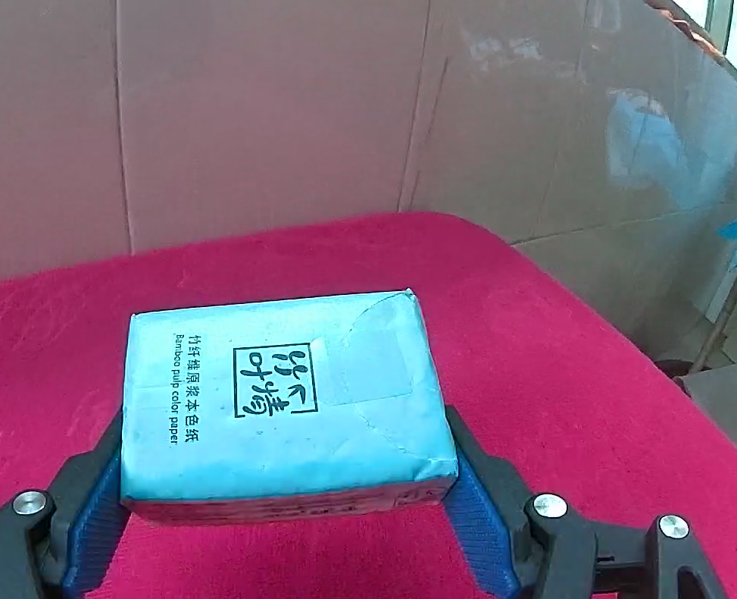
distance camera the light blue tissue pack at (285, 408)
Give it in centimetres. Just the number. 10
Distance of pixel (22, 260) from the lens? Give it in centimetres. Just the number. 22
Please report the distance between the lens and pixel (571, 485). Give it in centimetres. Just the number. 18
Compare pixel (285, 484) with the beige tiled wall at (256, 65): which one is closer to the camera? pixel (285, 484)
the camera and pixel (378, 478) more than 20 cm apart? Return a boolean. false
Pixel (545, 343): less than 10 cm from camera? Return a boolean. false
